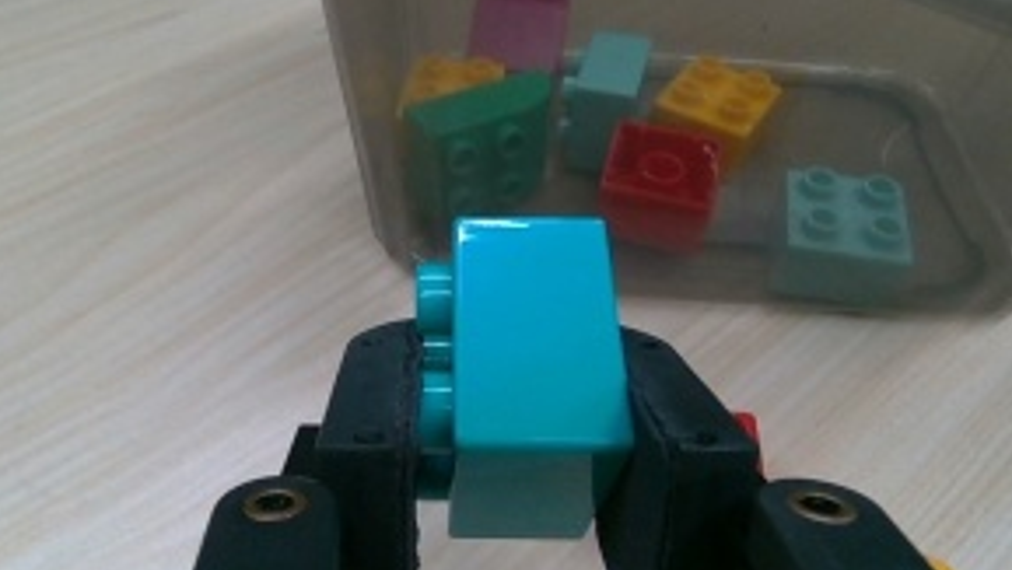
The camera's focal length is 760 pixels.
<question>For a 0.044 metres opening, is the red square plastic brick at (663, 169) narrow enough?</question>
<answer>Yes.</answer>
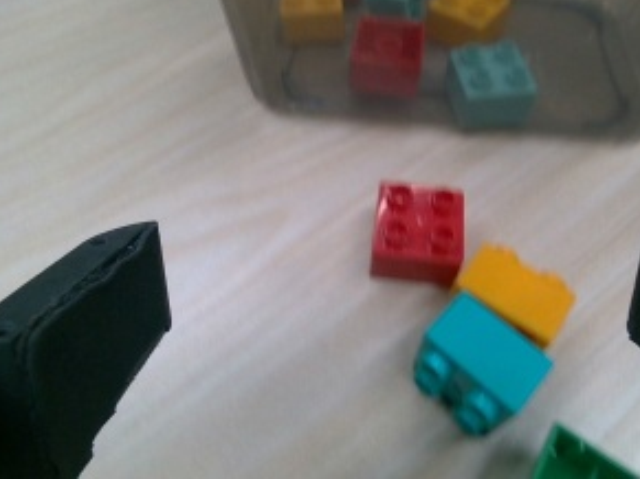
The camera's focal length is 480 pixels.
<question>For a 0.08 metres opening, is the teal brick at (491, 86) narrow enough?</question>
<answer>Yes.</answer>
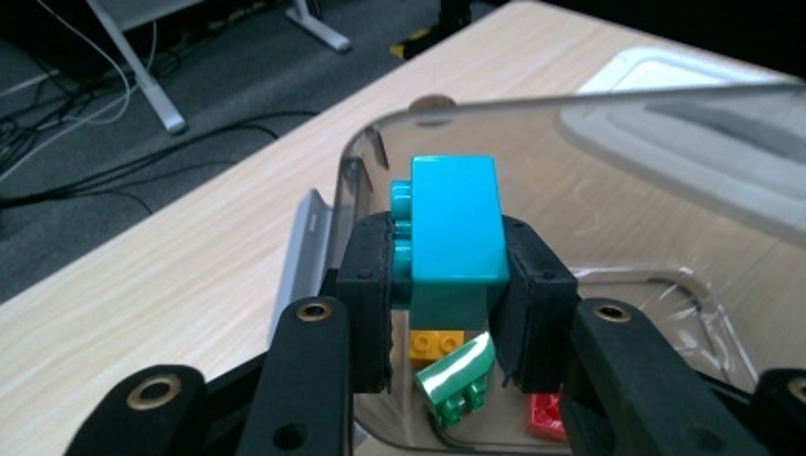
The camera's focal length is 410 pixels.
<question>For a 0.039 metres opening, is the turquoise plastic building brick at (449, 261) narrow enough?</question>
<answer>Yes.</answer>
